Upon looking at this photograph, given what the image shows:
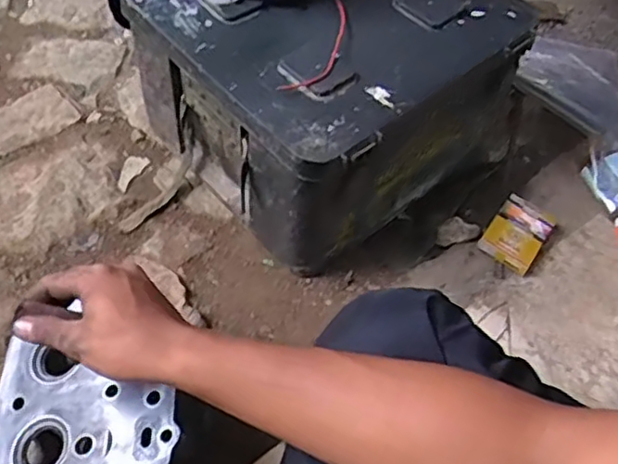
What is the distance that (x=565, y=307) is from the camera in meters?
0.803

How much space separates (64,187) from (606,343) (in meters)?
0.712

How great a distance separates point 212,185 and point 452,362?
48.5 cm

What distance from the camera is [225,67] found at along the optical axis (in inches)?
26.56

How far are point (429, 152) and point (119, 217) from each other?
0.410m

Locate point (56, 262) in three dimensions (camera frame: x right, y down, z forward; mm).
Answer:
(-316, 38, 790)

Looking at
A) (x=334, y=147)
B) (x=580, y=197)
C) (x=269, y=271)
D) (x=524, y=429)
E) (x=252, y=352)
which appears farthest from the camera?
(x=580, y=197)

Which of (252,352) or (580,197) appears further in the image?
(580,197)

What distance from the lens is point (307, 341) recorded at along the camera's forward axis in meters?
0.744

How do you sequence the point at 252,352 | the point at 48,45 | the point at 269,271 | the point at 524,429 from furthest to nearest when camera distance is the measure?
the point at 48,45 > the point at 269,271 > the point at 252,352 > the point at 524,429

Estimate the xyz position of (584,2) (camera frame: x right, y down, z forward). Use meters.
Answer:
(0.502, -0.419, 1.181)

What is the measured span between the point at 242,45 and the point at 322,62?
0.311ft

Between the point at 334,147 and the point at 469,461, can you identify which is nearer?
the point at 469,461

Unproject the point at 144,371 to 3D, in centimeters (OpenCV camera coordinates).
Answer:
(-11.5, 9.7, 44.3)

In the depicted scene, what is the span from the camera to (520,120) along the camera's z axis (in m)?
0.985

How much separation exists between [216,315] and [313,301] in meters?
0.121

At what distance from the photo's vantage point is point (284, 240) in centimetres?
76.2

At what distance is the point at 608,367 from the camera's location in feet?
2.489

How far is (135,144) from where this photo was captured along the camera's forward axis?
0.912 metres

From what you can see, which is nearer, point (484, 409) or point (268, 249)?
point (484, 409)

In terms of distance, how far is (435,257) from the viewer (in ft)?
2.692

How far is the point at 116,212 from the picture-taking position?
0.843 m

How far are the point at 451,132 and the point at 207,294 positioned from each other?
363 mm
